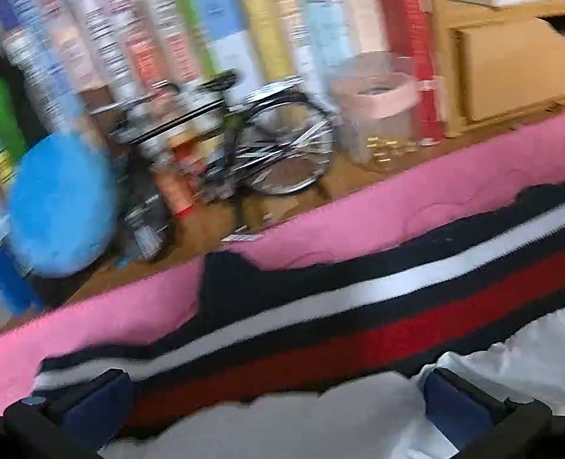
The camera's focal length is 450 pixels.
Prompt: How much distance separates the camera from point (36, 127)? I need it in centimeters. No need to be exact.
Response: 23 centimetres.

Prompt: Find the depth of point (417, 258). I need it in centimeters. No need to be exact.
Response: 15 centimetres.

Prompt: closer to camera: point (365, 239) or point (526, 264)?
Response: Point (526, 264).

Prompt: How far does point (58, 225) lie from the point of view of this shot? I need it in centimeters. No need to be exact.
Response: 21 centimetres.

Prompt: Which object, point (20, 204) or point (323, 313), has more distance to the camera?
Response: Point (20, 204).

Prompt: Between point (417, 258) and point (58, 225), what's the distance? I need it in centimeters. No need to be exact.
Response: 17 centimetres.

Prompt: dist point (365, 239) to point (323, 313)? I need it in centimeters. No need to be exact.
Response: 9 centimetres.

